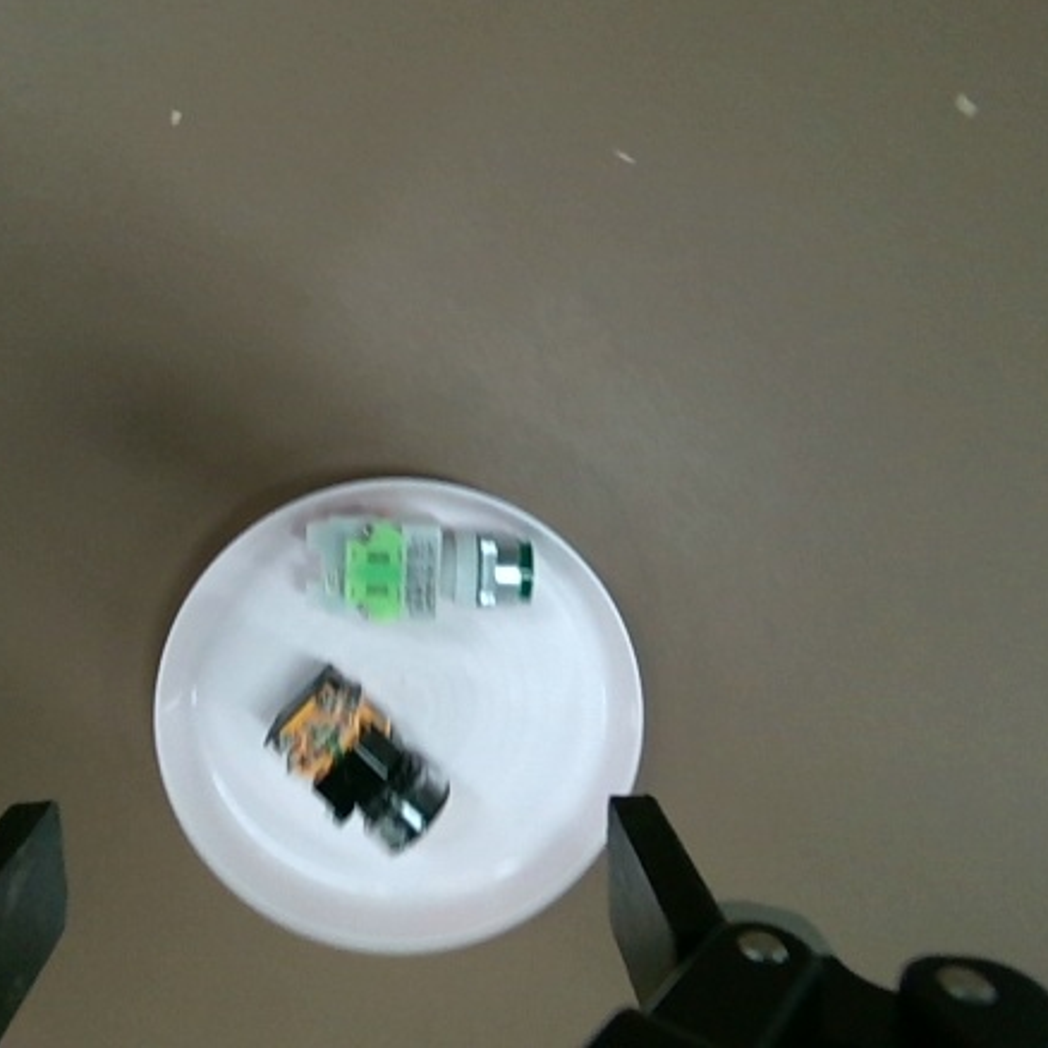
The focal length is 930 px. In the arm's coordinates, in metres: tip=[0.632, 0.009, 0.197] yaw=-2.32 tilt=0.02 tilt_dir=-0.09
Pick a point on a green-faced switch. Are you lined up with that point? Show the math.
Green-faced switch: at (415, 573)
Going straight down, the gripper lands at: (366, 596)
Offset right in the image ≈ 0.018 m
Offset up in the image ≈ 0.009 m
Image right, in the arm's axes = (cos(yaw), sin(yaw)) = (cos(-2.32), sin(-2.32)) = (-0.681, -0.732)
Image up, in the arm's axes = (-sin(yaw), cos(yaw)) = (0.732, -0.681)
Move = offset right · image right + offset up · image up = 0.018 · (-0.681, -0.732) + 0.009 · (0.732, -0.681) = (-0.006, -0.019) m
New position = tip + move = (0.632, 0.009) + (-0.006, -0.019) = (0.626, -0.010) m
Distance to move = √((-0.006)² + (-0.019)²) = 0.01992 m
Lined up (within 0.02 m)? 0.01992 < 0.02, so yes
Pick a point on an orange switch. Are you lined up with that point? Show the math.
Orange switch: at (355, 752)
Going straight down, the gripper lands at: (366, 596)
Offset right in the image ≈ -0.005 m
Offset up in the image ≈ -0.058 m
Image right, in the arm's axes = (cos(yaw), sin(yaw)) = (cos(-2.32), sin(-2.32)) = (-0.681, -0.732)
Image up, in the arm's axes = (-sin(yaw), cos(yaw)) = (0.732, -0.681)
Move = offset right · image right + offset up · image up = -0.005 · (-0.681, -0.732) + (-0.058) · (0.732, -0.681) = (-0.039, 0.043) m
New position = tip + move = (0.632, 0.009) + (-0.039, 0.043) = (0.593, 0.052) m
Distance to move = √((-0.039)² + 0.043²) = 0.058 m
Lined up (within 0.02 m)? 0.058 ≥ 0.02, so no
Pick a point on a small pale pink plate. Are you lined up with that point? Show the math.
Small pale pink plate: at (546, 738)
Going straight down, the gripper lands at: (366, 596)
Offset right in the image ≈ 0.068 m
Offset up in the image ≈ -0.063 m
Image right, in the arm's axes = (cos(yaw), sin(yaw)) = (cos(-2.32), sin(-2.32)) = (-0.681, -0.732)
Image up, in the arm's axes = (-sin(yaw), cos(yaw)) = (0.732, -0.681)
Move = offset right · image right + offset up · image up = 0.068 · (-0.681, -0.732) + (-0.063) · (0.732, -0.681) = (-0.092, -0.007) m
New position = tip + move = (0.632, 0.009) + (-0.092, -0.007) = (0.540, 0.002) m
Distance to move = √((-0.092)² + (-0.007)²) = 0.092 m
Lined up (within 0.02 m)? 0.092 ≥ 0.02, so no
